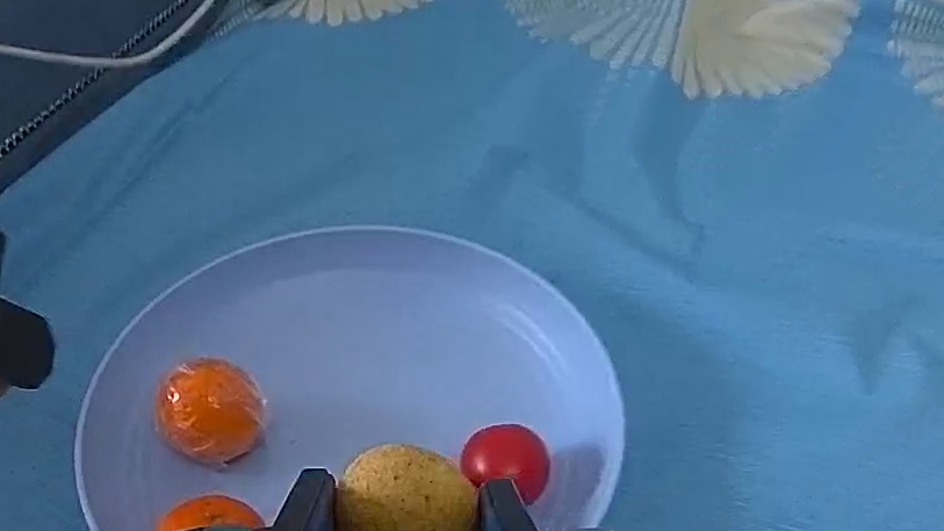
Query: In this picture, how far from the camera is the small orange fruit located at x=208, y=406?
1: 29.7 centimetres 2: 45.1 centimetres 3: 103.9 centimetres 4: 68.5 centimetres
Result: 1: 29.7 centimetres
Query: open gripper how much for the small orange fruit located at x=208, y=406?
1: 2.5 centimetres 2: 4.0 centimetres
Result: 2: 4.0 centimetres
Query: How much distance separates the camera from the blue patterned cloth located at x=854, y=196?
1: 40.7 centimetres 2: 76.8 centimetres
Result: 1: 40.7 centimetres
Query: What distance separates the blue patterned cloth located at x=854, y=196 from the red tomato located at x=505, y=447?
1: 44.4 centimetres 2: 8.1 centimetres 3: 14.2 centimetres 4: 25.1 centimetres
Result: 4: 25.1 centimetres
